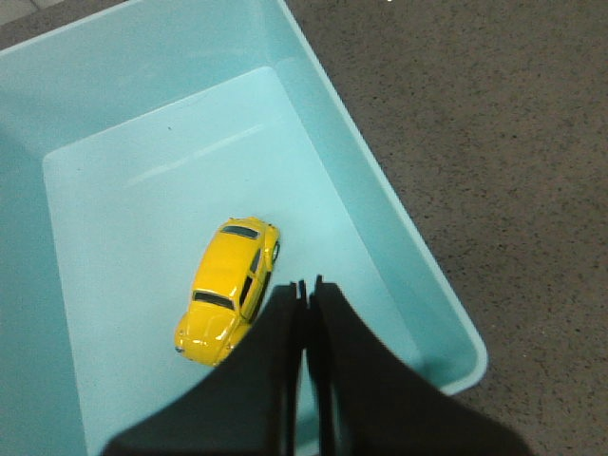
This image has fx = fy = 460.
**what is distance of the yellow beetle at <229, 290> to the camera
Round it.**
About 30 centimeters.

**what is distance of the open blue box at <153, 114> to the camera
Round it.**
About 42 centimeters.

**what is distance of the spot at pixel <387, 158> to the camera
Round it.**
About 37 centimeters.

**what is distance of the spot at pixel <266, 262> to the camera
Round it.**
About 32 centimeters.

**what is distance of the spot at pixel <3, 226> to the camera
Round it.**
About 31 centimeters.

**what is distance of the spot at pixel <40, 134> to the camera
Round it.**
About 39 centimeters.

